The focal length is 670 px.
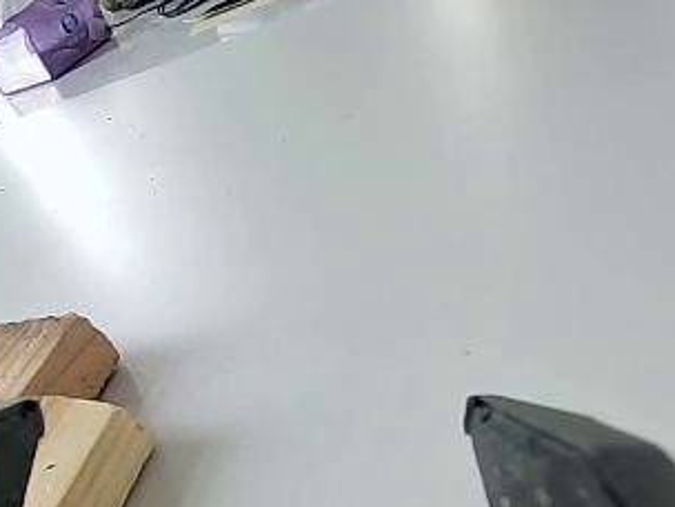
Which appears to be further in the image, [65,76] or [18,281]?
[65,76]

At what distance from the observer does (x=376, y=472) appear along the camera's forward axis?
14.8 cm

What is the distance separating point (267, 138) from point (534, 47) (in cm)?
12.7

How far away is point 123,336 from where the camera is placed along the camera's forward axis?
242 mm

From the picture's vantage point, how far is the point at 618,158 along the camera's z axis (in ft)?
0.73

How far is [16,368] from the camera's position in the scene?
0.20 metres

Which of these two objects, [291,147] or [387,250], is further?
[291,147]

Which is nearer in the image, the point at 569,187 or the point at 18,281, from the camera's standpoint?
the point at 569,187

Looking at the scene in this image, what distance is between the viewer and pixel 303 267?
0.777 feet

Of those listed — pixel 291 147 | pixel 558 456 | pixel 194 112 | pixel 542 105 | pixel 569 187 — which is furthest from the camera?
pixel 194 112

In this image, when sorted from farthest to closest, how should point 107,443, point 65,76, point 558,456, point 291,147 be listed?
point 65,76 > point 291,147 > point 107,443 > point 558,456

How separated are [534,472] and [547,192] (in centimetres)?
15.5

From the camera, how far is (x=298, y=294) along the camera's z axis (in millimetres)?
223

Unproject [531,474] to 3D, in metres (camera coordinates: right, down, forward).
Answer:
(0.023, 0.027, 0.080)

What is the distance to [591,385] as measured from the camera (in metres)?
0.15

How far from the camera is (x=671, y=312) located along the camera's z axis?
161 millimetres

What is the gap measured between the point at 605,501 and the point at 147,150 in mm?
394

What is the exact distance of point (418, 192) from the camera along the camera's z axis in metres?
0.25

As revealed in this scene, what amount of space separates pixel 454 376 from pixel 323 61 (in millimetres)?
298

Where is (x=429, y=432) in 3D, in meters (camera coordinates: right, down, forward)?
(0.021, 0.041, 0.153)

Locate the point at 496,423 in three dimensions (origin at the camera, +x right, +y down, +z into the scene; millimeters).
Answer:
(22, 23, 91)

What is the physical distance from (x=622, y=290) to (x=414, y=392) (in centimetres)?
5.6

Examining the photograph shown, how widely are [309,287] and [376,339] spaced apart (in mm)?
43
